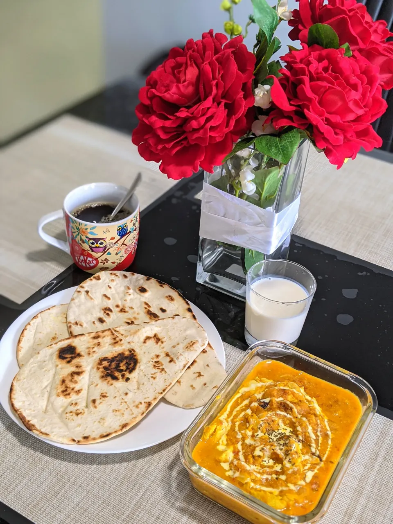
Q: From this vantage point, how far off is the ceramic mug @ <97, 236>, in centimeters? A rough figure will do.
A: 97 cm
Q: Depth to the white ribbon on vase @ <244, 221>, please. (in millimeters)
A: 920 mm
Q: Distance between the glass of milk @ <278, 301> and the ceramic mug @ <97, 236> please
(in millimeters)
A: 224 mm
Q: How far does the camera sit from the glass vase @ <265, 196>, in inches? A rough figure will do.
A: 36 in
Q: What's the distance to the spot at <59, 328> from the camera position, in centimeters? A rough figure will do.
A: 92 cm
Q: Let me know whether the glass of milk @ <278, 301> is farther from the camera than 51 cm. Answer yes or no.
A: yes
